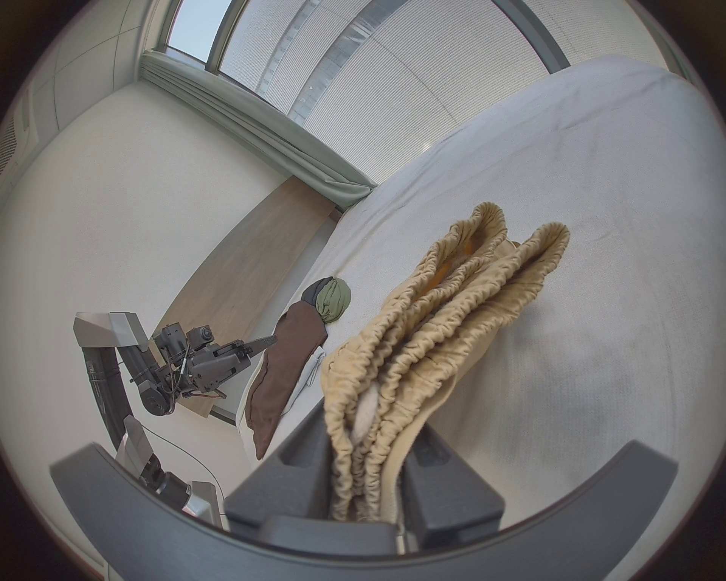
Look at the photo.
Compute the depth of the surface at (263, 380) in camera coordinates.
A: 33.3 inches
B: 19.6 inches
Answer: B
Which of these two is further from the camera: the surface at (537, 366), the surface at (320, 277)?
A: the surface at (537, 366)
B: the surface at (320, 277)
Answer: B
Compute the depth difference, the surface at (356, 292) minus the surface at (209, 353).
A: 6.5 inches
B: 9.8 inches
Answer: B
How far does the surface at (295, 364) lie from the point of view of this shot?
A: 29.1 inches
B: 17.2 inches
C: 10.1 inches
D: 49.3 inches
Answer: B
Is the surface at (517, 227) less than 3.6 inches away from where the picture was taken?
A: No
B: Yes
Answer: A
Roughly how far is the surface at (356, 292) from the surface at (263, 380) in the actual scene?
A: 6.9 inches
B: 10.0 inches
C: 14.5 inches
D: 20.9 inches
Answer: C
